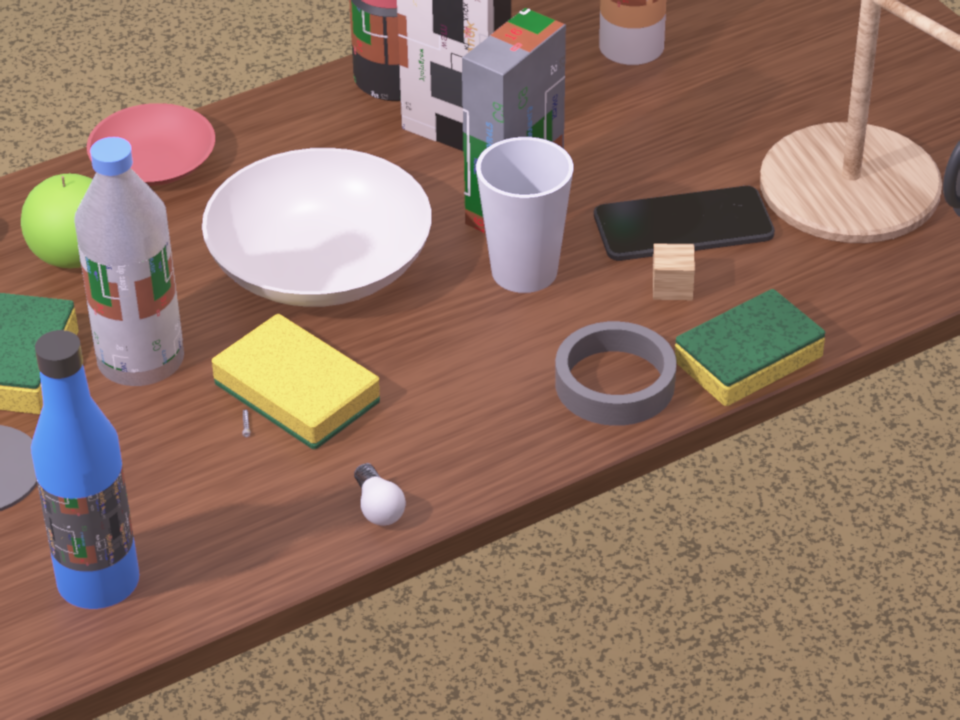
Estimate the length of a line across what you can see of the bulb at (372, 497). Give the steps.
Real span ≈ 2.8 cm
Opposite edges: (362, 508), (388, 482)
Apparent span = √((388 - 362)² + (508 - 482)²) = 37 px
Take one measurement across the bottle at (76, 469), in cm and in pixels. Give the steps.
Real span ≈ 5.9 cm
Opposite edges: (36, 476), (121, 462)
Apparent span = √((121 - 36)² + (476 - 462)²) = 86 px
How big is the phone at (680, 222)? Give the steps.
Real span ≈ 14.4 cm
Opposite edges: (600, 233), (766, 211)
Apparent span = √((766 - 600)² + (233 - 211)²) = 167 px
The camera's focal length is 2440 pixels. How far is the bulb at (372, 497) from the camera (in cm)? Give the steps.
Distance from the camera = focal length · real span / apparent span = 2440 · 2.8 / 37 = 184.6 cm
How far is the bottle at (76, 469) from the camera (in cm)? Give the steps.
Distance from the camera = focal length · real span / apparent span = 2440 · 5.9 / 86 = 167.4 cm
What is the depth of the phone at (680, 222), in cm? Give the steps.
Distance from the camera = focal length · real span / apparent span = 2440 · 14.4 / 167 = 210.4 cm
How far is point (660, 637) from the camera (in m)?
2.769
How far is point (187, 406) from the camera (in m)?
1.918
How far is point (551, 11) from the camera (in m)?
2.308
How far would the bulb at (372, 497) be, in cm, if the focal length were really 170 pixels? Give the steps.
Distance from the camera = focal length · real span / apparent span = 170 · 2.8 / 37 = 12.9 cm
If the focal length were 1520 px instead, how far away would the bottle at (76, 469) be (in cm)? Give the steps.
Distance from the camera = focal length · real span / apparent span = 1520 · 5.9 / 86 = 104.3 cm
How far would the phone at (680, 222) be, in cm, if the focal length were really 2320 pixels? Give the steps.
Distance from the camera = focal length · real span / apparent span = 2320 · 14.4 / 167 = 200.0 cm
